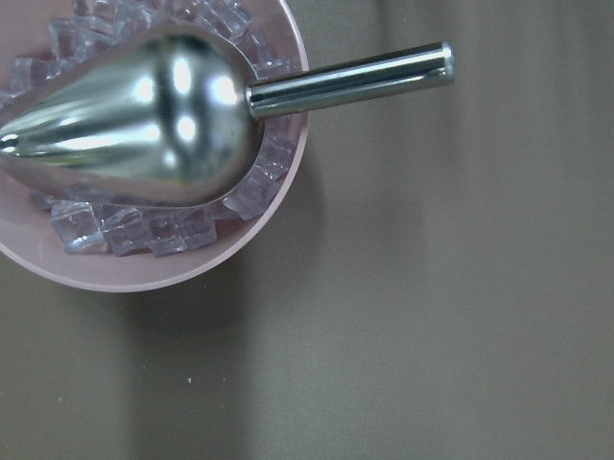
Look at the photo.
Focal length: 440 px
The range from the camera to the metal scoop seen at [144, 144] is 219 mm.
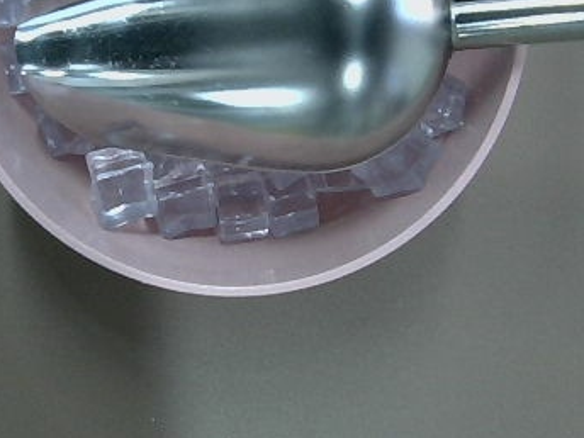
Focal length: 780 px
The range from the camera to point [476, 216] is 368 mm.
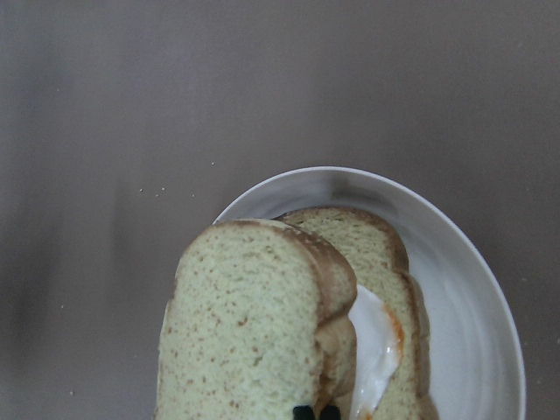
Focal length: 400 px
The range from the camera to point [379, 215] is 219 mm.
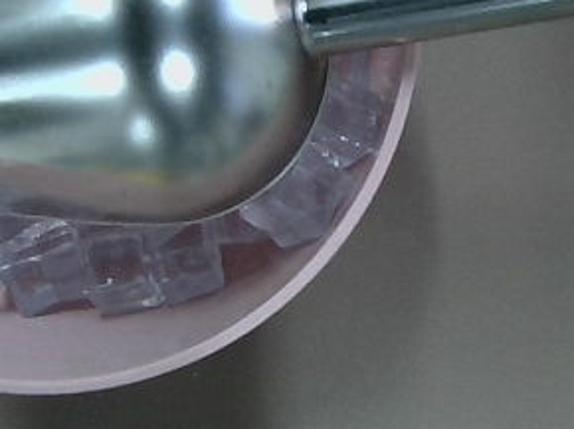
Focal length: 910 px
The range from the camera to point [291, 85] is 230 mm.
